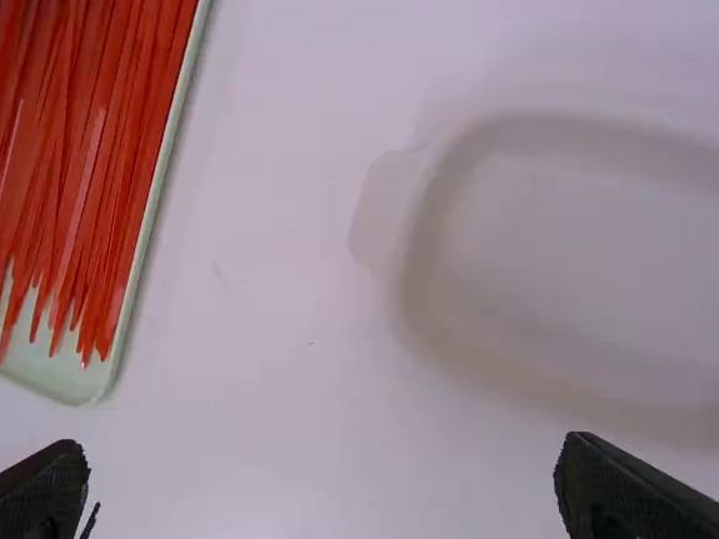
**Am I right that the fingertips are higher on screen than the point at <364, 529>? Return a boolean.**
True

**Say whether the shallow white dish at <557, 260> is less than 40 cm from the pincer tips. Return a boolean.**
True

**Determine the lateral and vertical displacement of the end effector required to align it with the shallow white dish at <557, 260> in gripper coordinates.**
Right 12.3 cm / down 2.8 cm

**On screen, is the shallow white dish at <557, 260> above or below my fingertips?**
Above

